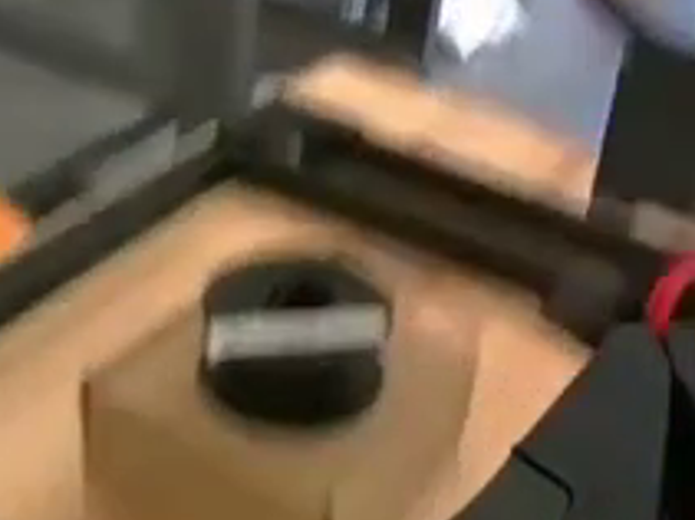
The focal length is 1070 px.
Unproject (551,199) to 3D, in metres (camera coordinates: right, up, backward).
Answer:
(0.116, 0.034, -0.598)

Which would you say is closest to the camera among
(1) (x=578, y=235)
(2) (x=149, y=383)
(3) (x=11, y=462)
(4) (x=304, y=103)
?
(2) (x=149, y=383)

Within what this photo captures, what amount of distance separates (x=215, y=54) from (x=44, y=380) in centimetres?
86.3

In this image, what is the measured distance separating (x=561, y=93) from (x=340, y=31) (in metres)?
1.09

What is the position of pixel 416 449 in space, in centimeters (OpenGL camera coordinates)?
(2.8, -7.1, -40.9)

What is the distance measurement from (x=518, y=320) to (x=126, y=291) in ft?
0.61

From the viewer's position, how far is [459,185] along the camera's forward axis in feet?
1.99

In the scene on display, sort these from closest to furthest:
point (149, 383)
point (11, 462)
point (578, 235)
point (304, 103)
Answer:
point (149, 383)
point (11, 462)
point (578, 235)
point (304, 103)

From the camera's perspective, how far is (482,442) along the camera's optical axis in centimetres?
46.3

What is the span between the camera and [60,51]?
1.75m

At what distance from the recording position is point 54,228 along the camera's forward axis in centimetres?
53.9

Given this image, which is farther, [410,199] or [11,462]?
[410,199]

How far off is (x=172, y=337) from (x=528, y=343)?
18.4 cm

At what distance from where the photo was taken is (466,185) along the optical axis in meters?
0.61

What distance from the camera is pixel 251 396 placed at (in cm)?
38.4

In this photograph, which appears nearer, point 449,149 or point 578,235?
point 578,235

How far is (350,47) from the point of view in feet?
5.85

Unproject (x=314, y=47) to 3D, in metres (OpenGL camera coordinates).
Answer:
(-0.047, 0.346, -1.762)

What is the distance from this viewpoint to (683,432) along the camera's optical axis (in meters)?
0.08

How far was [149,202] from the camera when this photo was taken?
1.890ft

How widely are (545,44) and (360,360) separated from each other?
2776 mm

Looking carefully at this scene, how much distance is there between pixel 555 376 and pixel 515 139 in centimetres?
23.3
